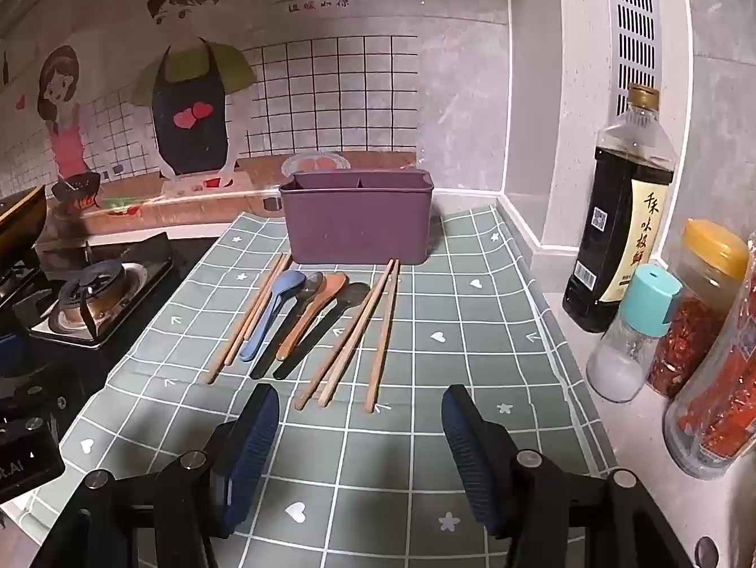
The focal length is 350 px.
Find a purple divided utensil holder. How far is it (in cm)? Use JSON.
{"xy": [347, 215], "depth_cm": 41.9}
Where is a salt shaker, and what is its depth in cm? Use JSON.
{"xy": [618, 366], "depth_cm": 23.7}
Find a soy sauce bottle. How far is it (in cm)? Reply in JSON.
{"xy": [633, 154], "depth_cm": 22.3}
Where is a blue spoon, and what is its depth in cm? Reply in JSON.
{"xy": [287, 285], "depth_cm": 39.7}
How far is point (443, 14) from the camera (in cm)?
37.9
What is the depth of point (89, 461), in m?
0.207
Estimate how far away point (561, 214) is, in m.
0.350
